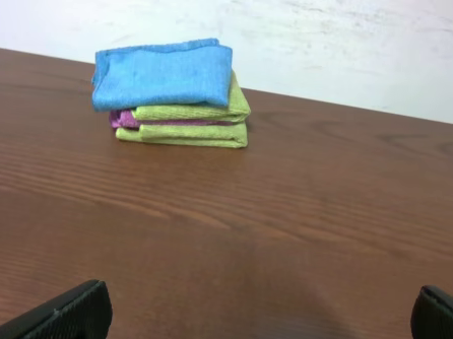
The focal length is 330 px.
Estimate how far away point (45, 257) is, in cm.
27.3
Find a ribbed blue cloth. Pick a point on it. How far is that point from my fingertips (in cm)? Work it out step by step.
Where the fingertips would meet: at (256, 299), depth ≈ 9.5 cm
Ribbed blue cloth: at (179, 72), depth ≈ 40.8 cm
Ahead = object depth - fingertip depth = 40.8 - 9.5 = 31.3 cm
Right of the fingertips ≈ -9.8 cm
Down from the fingertips ≈ -17.1 cm
Distance = √(ahead² + right² + down²) = √(31.3² + (-9.8)² + (-17.1)²) = 37.0 cm
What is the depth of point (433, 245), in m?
0.343
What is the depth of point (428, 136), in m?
0.543
